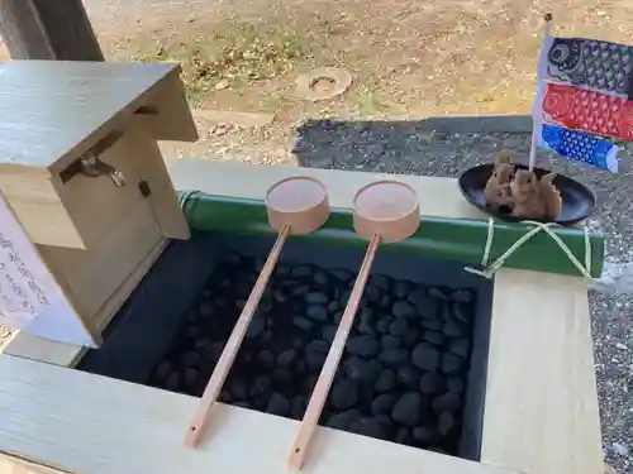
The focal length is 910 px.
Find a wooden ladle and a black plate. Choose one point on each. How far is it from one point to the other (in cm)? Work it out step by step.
Wooden ladle: pixel (376, 226), depth: about 127.3 cm
Black plate: pixel (565, 185), depth: about 138.6 cm
Difference across the image: about 30.2 cm
Depth difference = 138.6 - 127.3 = 11.3 cm
Straight-line distance = sqrt(difference across the image^2 + depth difference^2) = sqrt(30.2^2 + 11.3^2) = 32.2 cm
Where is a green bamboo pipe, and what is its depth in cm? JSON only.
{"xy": [419, 244], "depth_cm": 133.4}
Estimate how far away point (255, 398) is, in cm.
136.2
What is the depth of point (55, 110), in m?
1.205
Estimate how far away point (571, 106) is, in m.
1.209
